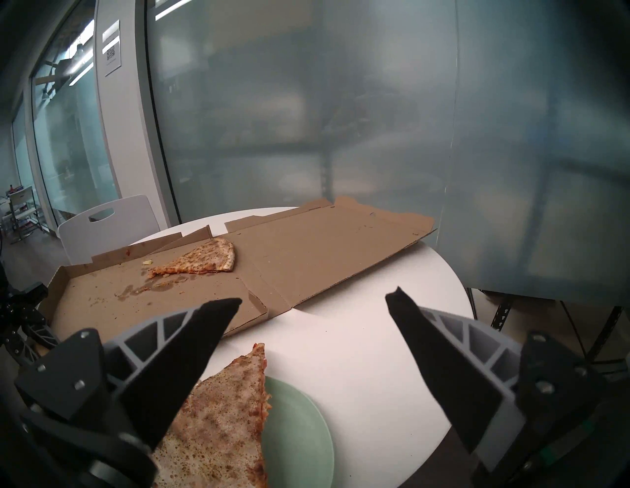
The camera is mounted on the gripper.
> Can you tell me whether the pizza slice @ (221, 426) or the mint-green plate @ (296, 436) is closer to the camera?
pizza slice
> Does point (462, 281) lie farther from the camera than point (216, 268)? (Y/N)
Y.
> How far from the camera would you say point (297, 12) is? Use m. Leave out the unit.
0.700
